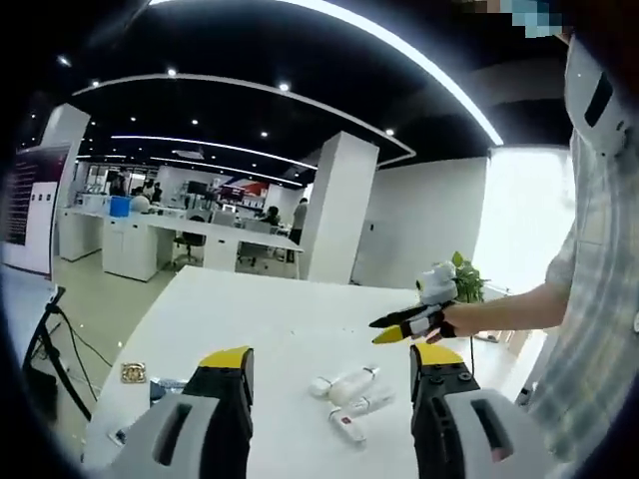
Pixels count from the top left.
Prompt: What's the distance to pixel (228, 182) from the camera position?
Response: About 501.7 cm from the camera.

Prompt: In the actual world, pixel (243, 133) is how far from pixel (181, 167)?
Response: About 261.4 cm apart.

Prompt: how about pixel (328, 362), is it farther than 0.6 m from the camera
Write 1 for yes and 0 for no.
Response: 0

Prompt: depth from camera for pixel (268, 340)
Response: It's roughly 54.8 cm from the lens.

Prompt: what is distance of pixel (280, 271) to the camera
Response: It's 369.5 cm away.

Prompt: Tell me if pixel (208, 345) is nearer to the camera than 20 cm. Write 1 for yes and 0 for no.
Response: 0

